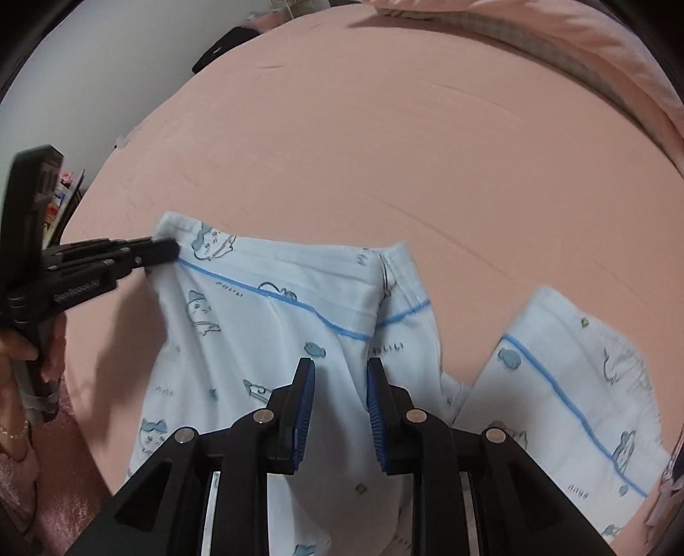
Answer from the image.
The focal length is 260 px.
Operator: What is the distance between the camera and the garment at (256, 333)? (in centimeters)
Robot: ~13.5 cm
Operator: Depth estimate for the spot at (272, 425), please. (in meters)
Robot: ~0.073 m
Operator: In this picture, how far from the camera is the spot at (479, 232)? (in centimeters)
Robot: ~15.9 cm
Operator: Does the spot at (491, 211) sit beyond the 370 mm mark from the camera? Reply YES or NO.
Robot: NO
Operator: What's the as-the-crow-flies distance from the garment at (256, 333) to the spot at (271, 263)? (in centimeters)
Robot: ~4.2 cm
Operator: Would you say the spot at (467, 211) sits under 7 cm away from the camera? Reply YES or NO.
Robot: NO
